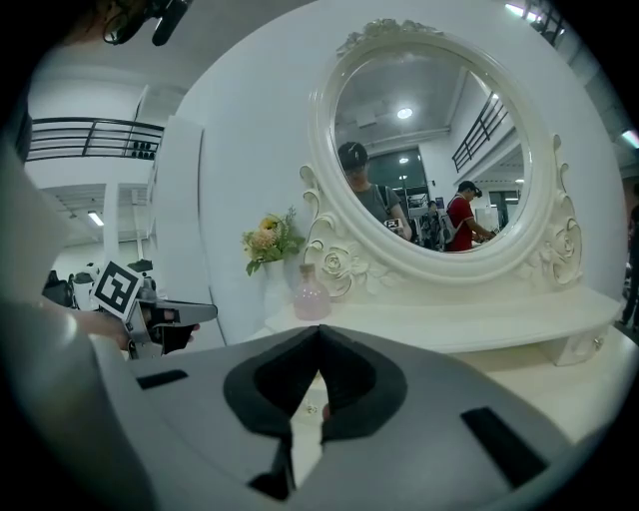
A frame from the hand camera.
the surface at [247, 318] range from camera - 60.4 cm.
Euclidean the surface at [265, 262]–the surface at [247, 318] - 40.7 cm.
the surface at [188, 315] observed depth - 17.4 cm.
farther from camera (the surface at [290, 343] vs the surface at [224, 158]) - The surface at [224, 158].
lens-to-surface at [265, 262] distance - 36.1 cm.
